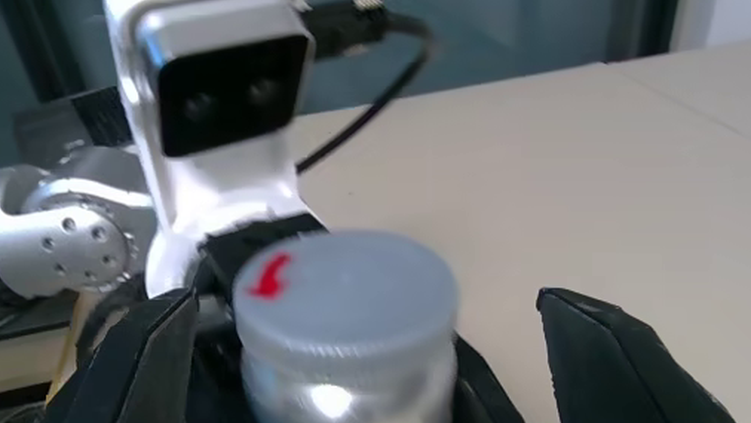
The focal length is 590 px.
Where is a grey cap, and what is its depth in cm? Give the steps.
Position in the image: (336, 302)
Edges: (233, 302), (457, 302)
Size in pixels = 457 - 233 = 224 px
True size ≈ 4.8 cm
Distance from the camera = focal length · true size / size in pixels = 590 · 4.8 / 224 = 12.6 cm
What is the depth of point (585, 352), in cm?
10.4
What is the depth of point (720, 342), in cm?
31.3
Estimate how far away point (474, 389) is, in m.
0.148
